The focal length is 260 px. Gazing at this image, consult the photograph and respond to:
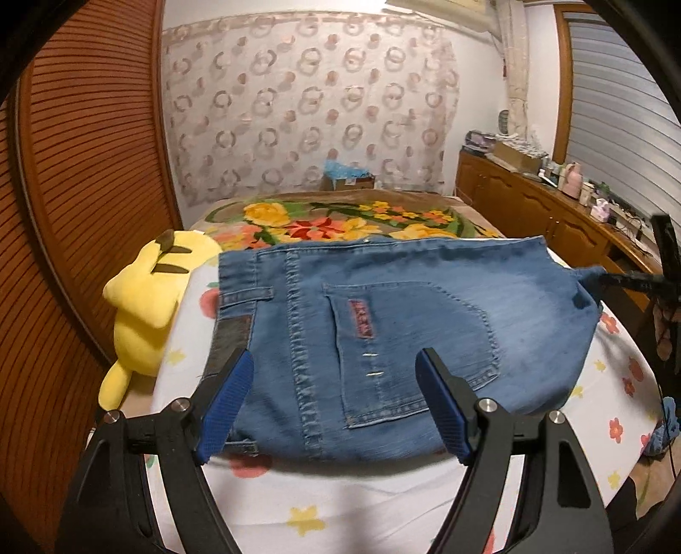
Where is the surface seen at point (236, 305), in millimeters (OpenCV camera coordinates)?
(-98, 20, 254)

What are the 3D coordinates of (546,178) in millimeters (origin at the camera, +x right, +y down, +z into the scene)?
(1480, -749, 1254)

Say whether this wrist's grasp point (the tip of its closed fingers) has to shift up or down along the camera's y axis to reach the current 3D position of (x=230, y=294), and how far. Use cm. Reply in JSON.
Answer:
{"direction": "up", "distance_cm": 2.6}

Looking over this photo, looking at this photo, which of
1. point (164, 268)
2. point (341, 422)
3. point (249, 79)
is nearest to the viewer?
point (341, 422)

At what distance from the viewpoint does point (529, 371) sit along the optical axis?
0.173m

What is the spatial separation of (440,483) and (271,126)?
203.9cm

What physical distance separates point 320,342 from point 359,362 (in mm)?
37

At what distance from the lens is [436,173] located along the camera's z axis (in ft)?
6.521

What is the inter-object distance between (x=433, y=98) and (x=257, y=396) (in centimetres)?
229.2

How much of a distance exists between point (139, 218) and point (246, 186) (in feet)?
4.174

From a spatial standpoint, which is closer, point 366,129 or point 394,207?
point 394,207

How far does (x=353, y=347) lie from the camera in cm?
20.6

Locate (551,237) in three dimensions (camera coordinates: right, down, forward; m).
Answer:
(1.303, -0.291, 1.145)

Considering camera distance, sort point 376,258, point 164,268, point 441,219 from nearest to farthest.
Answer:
point 376,258 → point 164,268 → point 441,219

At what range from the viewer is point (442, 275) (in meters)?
0.297

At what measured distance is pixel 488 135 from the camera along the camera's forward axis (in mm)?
1569

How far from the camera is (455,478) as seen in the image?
0.140m

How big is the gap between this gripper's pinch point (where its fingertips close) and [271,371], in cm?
7.9

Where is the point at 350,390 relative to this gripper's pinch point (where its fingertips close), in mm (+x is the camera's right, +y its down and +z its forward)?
(12, 39, 45)

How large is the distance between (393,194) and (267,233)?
2.499ft

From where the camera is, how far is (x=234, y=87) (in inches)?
54.07

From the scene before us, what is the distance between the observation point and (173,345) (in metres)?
0.237

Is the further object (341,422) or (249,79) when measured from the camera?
(249,79)

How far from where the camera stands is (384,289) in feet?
0.876

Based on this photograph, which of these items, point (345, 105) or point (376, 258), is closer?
point (376, 258)

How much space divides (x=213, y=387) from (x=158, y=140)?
44.82 inches

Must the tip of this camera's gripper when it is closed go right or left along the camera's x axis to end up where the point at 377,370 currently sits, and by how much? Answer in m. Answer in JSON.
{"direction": "right", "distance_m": 0.033}
